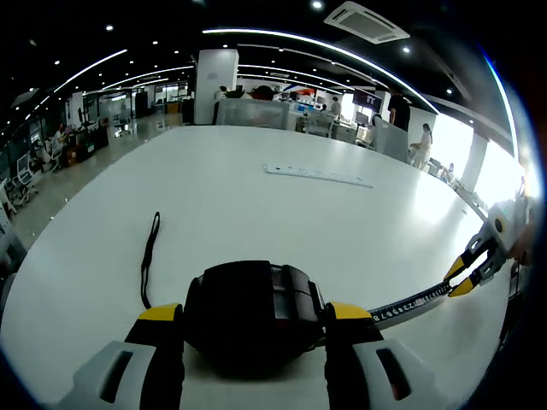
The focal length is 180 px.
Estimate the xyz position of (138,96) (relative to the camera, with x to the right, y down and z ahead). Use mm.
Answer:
(-3936, -3752, 3752)

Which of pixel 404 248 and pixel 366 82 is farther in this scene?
pixel 366 82

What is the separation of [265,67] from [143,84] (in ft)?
14.023

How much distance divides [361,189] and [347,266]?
272 millimetres

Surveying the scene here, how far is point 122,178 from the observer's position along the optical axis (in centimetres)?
30.4

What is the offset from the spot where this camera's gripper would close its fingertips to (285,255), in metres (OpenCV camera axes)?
(0.021, -0.013, 0.087)

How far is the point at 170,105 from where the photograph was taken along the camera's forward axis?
4.394 metres

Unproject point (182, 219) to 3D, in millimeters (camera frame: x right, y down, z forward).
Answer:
(-111, 4, 230)

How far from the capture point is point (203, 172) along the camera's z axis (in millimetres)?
353

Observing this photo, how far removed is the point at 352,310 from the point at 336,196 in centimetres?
28.7

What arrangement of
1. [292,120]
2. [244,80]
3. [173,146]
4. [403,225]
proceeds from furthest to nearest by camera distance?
[244,80]
[292,120]
[173,146]
[403,225]

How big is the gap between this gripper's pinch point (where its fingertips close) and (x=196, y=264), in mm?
97

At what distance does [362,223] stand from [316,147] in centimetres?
47.2

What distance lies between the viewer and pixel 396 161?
0.849 m

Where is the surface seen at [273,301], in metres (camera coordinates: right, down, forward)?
(0.004, 0.036, 0.070)

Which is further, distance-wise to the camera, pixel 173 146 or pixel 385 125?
pixel 385 125

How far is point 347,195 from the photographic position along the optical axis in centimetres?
35.1

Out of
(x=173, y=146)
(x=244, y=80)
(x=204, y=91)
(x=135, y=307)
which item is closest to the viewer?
(x=135, y=307)

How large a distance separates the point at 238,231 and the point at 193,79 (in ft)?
20.868

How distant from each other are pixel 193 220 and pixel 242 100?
3.429 ft

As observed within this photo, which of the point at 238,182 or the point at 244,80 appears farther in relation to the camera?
the point at 244,80

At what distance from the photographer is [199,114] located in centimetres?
465.6

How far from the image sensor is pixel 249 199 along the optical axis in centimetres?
28.8

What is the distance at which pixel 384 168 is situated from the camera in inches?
24.56

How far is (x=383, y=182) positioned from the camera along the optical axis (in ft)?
1.549

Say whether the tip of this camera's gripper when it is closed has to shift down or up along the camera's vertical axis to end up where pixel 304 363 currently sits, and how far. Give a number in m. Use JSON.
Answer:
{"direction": "down", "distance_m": 0.060}

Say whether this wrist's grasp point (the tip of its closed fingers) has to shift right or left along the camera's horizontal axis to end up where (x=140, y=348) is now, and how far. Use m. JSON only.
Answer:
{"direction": "left", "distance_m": 0.056}
